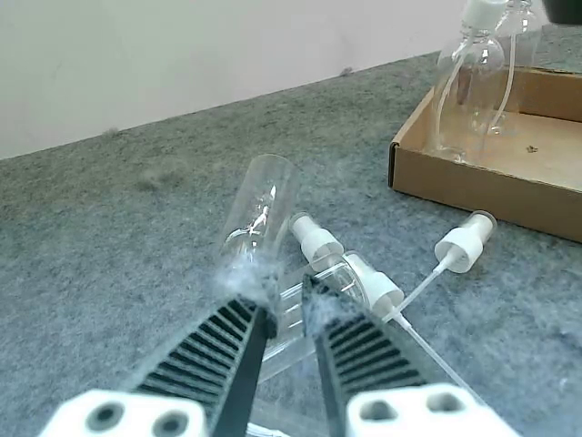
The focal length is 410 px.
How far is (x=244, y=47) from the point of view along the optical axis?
43.3cm

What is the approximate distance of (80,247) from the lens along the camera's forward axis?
1.024 feet

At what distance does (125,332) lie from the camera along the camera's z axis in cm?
25.0

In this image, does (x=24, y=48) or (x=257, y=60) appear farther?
(x=257, y=60)

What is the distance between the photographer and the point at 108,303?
268 mm

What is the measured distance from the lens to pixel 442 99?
312mm

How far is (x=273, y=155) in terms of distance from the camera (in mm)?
371

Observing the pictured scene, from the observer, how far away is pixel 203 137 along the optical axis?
0.412 m

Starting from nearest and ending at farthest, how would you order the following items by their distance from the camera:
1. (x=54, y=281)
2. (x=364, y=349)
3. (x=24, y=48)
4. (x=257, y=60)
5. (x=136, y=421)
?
(x=136, y=421) < (x=364, y=349) < (x=54, y=281) < (x=24, y=48) < (x=257, y=60)

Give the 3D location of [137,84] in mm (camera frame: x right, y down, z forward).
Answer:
(-157, -135, 423)

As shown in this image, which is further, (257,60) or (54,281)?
(257,60)

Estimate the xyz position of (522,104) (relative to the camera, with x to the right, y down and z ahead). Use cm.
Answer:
(20.7, -10.0, 36.9)

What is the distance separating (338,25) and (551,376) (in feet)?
1.269

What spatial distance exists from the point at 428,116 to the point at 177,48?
255 mm

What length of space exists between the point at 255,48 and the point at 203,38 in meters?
0.055

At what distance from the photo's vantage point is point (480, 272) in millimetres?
251

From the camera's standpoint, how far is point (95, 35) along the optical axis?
15.15 inches

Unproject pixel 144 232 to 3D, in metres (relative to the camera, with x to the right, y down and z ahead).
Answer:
(-0.112, 0.013, 0.316)

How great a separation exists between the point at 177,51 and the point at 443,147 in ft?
0.897

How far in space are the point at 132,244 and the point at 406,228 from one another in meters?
0.200

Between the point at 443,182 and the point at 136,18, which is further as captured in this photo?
the point at 136,18

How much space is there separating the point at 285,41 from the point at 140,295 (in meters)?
0.310

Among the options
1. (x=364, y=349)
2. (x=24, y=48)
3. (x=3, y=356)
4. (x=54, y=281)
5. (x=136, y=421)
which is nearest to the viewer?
(x=136, y=421)
